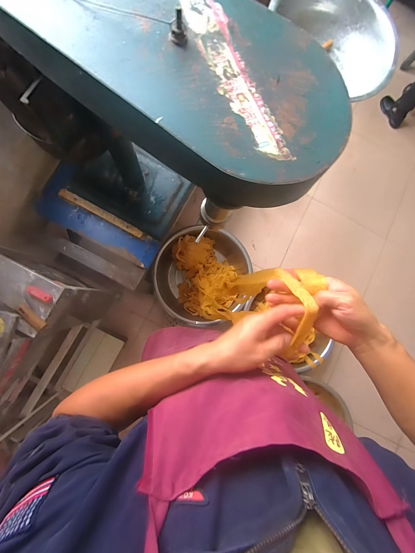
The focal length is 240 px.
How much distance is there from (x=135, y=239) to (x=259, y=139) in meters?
0.697

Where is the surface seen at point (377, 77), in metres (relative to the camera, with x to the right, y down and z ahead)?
(0.591, -0.691, 0.846)

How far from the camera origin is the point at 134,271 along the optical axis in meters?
0.955

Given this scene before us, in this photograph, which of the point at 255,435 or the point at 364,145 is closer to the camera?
the point at 255,435

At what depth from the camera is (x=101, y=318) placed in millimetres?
1320

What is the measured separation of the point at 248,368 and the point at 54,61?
0.486 metres

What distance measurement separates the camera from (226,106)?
0.334m

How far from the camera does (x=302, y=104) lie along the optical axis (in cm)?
35.8

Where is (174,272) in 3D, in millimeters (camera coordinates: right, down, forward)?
(-196, -22, 1460)

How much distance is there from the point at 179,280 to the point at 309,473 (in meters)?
1.279

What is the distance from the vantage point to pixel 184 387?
34.8 centimetres

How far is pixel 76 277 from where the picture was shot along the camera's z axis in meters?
1.218

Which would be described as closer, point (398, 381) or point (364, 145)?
point (398, 381)

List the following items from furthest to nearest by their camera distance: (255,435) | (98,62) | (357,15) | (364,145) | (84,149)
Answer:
(364,145), (357,15), (84,149), (98,62), (255,435)

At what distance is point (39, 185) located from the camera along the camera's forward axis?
94.4cm

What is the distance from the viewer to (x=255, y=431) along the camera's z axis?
9.01 inches

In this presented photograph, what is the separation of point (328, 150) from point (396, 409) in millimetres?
394

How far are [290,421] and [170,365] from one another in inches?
6.66

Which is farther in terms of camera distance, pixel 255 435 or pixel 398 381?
pixel 398 381

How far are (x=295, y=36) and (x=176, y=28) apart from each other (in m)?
0.192

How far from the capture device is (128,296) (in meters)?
1.379

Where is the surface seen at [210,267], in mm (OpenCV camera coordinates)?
(16, -54, 1412)

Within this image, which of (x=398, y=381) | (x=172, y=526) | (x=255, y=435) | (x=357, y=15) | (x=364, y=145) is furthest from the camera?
(x=364, y=145)
